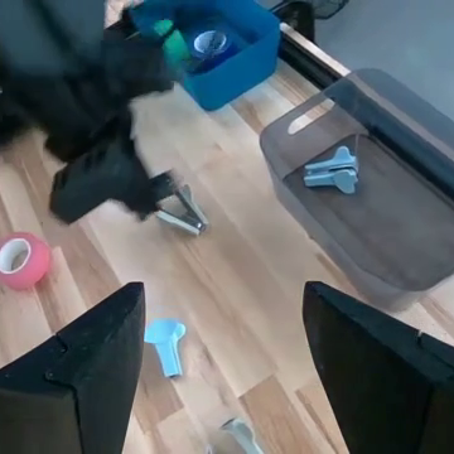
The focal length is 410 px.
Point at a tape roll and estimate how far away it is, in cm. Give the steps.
Location: (23, 257)
Endpoints: (0, 281), (41, 240)
Size in pixels = √((41 − 0)² + (281 − 240)²) = 58 px
Real size ≈ 6.2 cm
Distance from the camera = focal length × real size / size in pixels = 410 × 6.2 / 58 = 43.8 cm
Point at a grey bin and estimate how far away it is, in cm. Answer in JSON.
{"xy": [445, 197], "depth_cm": 39.3}
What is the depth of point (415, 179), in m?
0.41
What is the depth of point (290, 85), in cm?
51.1
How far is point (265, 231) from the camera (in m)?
0.43
